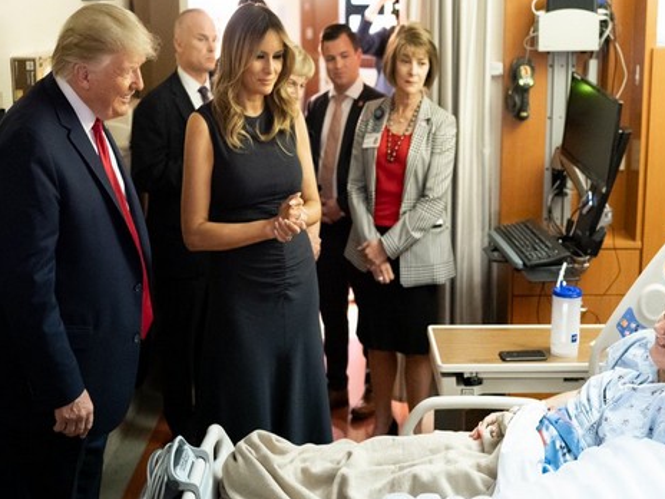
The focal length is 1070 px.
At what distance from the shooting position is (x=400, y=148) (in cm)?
367

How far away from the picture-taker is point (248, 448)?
2.19 m

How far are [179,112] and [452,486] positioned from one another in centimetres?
204

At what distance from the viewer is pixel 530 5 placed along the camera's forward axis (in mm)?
4149

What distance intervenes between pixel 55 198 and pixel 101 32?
1.26 feet

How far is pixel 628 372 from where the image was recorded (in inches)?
96.9

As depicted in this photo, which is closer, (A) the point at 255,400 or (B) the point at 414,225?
(A) the point at 255,400

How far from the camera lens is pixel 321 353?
3.14 meters

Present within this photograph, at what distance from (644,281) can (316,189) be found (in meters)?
0.97

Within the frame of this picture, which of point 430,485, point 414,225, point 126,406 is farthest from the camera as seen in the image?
point 414,225

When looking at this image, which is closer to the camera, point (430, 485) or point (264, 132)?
point (430, 485)

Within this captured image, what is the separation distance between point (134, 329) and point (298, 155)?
79 centimetres

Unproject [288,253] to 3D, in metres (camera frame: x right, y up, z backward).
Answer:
(-0.12, -0.01, -2.98)

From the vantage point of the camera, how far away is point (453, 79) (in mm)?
4062

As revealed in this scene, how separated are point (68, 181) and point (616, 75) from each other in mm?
2569

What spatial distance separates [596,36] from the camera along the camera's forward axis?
402 cm

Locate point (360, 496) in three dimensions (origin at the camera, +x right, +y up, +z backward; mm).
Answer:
(54, -475, -2060)

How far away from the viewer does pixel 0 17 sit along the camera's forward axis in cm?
289

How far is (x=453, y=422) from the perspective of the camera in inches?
138

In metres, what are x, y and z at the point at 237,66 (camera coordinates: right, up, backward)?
(-0.26, 0.49, -2.88)

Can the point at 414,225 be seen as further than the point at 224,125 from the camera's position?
Yes

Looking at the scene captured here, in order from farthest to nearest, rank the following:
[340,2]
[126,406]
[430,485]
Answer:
[340,2] → [126,406] → [430,485]

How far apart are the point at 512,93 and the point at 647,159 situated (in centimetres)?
58
